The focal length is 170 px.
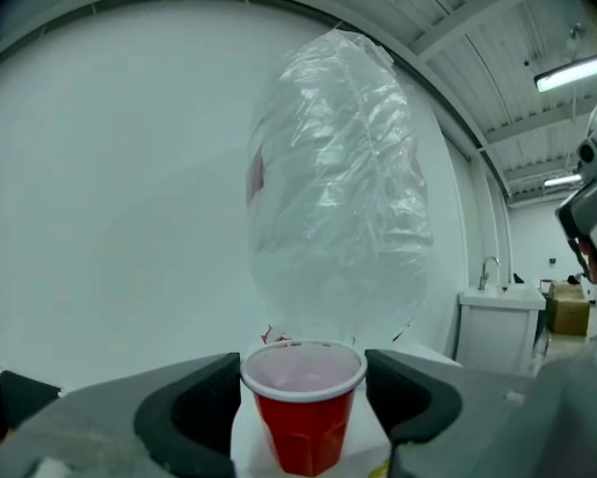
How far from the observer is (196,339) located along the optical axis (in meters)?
0.34

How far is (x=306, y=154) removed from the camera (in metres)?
0.15

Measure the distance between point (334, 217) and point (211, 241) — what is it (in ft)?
1.15

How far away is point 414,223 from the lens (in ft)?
0.49

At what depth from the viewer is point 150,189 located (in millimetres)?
361

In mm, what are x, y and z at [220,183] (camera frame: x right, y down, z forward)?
(-199, -146, 430)

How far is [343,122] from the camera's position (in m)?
0.15

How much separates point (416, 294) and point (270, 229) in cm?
16.0

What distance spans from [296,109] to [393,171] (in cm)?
11.2

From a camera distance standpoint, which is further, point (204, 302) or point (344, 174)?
point (204, 302)

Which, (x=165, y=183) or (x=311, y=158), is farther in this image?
(x=165, y=183)

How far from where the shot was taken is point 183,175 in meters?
0.40

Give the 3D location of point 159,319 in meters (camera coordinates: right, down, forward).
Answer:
(-0.327, 0.179, 0.316)

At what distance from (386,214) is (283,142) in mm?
118

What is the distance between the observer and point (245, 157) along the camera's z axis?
18.32 inches

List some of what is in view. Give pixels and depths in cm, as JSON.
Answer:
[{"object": "cup", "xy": [305, 417], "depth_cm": 5.9}]

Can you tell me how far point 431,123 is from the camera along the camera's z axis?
1124 millimetres
